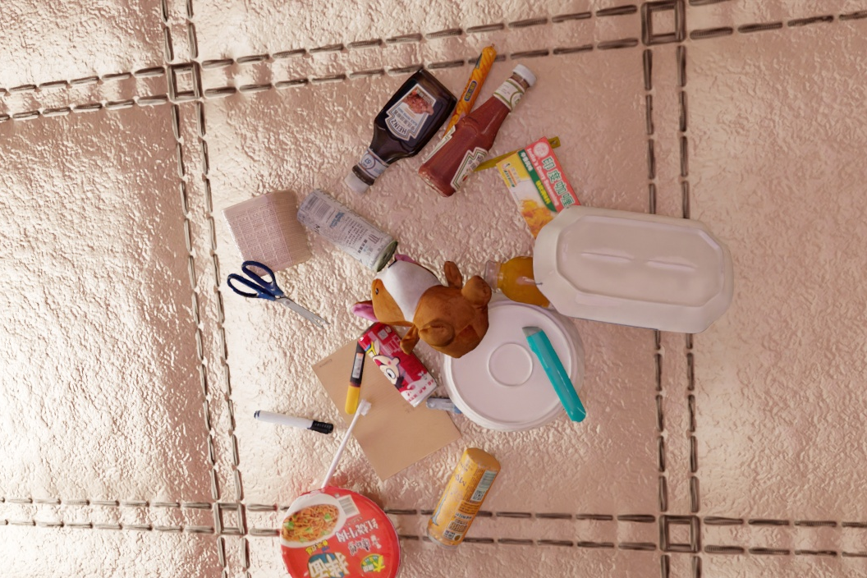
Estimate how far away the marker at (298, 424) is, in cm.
118.5
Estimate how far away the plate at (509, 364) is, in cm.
106.6
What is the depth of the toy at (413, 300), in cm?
103.5
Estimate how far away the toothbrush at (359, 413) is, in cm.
116.1
